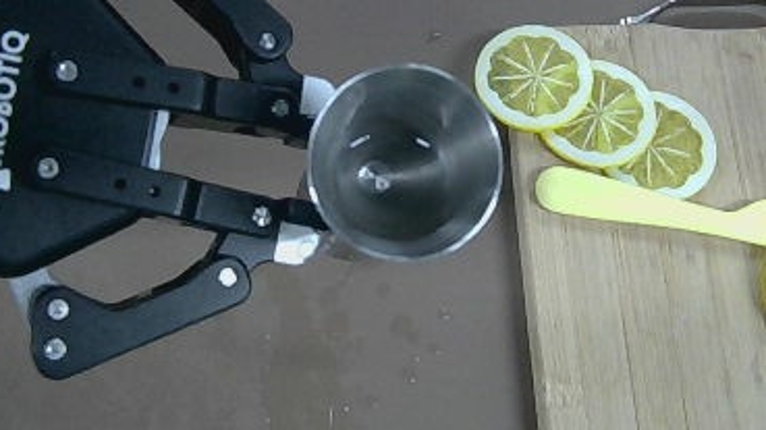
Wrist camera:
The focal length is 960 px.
the steel jigger at (407, 160) measured width	49 millimeters
